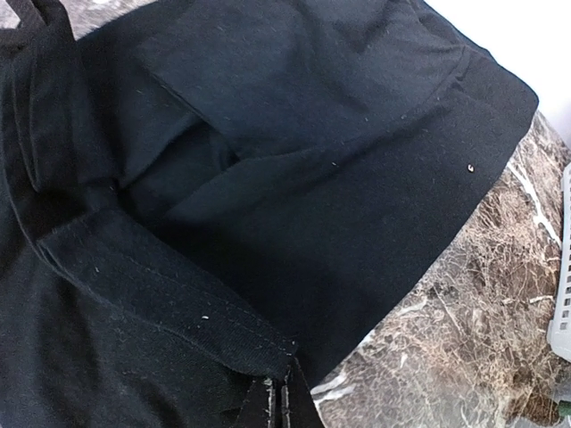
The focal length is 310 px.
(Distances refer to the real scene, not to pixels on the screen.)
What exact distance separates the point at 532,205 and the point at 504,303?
0.326 feet

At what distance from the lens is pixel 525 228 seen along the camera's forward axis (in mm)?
200

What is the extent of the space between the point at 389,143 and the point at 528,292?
0.173 meters

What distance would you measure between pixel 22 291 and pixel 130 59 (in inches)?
6.02

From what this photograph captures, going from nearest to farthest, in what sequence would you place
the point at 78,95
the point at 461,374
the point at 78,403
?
the point at 78,403 < the point at 78,95 < the point at 461,374

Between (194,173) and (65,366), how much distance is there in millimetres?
123

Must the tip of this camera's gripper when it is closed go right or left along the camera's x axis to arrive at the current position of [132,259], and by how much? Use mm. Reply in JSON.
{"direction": "left", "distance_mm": 59}

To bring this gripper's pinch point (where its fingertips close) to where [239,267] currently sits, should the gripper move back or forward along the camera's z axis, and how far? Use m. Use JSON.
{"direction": "forward", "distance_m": 0.053}

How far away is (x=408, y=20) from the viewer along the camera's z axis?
0.738 ft

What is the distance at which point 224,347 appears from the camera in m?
0.102

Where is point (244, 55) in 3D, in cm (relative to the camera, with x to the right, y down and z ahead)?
(-2.0, -9.7, 16.8)

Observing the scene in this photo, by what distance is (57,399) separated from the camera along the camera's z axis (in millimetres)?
108

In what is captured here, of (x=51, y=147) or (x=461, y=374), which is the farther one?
(x=461, y=374)

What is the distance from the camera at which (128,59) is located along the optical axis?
0.538 feet

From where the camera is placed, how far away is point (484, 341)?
168mm

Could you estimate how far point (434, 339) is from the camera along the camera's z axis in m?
0.162

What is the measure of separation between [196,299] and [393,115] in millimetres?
163

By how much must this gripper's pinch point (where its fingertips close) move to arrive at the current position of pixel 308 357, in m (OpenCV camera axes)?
(0.015, 0.019, 0.047)

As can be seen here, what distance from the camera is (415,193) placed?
173 mm

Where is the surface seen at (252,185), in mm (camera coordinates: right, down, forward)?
(-13, -14, 151)

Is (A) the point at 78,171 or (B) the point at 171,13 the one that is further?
(B) the point at 171,13

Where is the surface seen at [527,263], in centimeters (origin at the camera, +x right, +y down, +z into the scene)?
(20.6, 4.0, 19.2)

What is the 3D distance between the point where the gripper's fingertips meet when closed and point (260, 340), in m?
0.012

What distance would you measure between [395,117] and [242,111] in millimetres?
100

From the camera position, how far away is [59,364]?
11.4 centimetres

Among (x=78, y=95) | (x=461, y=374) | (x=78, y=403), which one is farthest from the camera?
(x=461, y=374)
